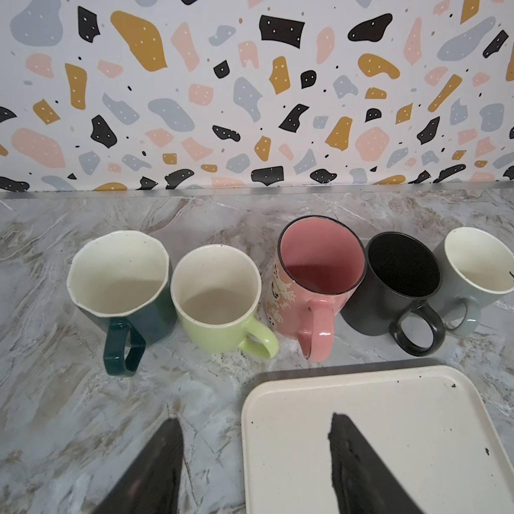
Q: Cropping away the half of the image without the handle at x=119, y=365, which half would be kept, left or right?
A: Left
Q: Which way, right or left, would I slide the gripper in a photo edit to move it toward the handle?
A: Left
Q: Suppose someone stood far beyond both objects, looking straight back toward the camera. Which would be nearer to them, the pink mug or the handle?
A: The pink mug
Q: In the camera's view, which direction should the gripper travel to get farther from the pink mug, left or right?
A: Left
